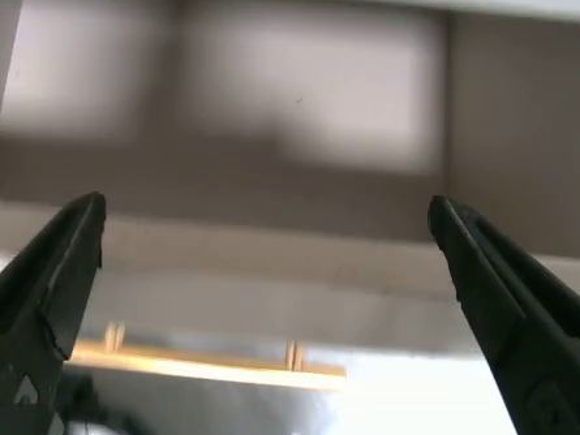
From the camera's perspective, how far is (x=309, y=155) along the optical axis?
30.8cm

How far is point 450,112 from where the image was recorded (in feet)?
1.053

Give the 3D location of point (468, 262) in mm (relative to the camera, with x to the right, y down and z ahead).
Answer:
(44, 11, 112)

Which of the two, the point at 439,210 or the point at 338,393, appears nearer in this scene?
the point at 439,210

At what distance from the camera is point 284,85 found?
314mm

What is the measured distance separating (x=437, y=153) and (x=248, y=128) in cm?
13.5

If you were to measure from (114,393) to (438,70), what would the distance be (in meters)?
0.321

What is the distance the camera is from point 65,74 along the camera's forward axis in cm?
29.7

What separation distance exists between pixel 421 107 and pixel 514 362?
254 mm

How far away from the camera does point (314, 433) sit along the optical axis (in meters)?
0.281

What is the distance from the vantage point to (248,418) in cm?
27.8

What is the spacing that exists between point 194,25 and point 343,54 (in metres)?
0.113

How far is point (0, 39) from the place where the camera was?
0.275 m

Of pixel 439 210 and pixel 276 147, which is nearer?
pixel 439 210

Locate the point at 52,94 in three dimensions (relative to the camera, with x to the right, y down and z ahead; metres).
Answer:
(-0.175, -0.091, 0.294)

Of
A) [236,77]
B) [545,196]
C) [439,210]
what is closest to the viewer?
[439,210]

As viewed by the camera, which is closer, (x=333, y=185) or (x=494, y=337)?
(x=494, y=337)

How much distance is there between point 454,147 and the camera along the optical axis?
0.313 m

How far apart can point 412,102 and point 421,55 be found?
0.120 feet

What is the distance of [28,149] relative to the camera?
28.6 centimetres

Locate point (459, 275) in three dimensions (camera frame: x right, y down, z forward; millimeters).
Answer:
(43, 15, 116)

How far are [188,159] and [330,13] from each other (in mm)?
152

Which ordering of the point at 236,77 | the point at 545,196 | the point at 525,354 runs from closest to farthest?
the point at 525,354 → the point at 545,196 → the point at 236,77
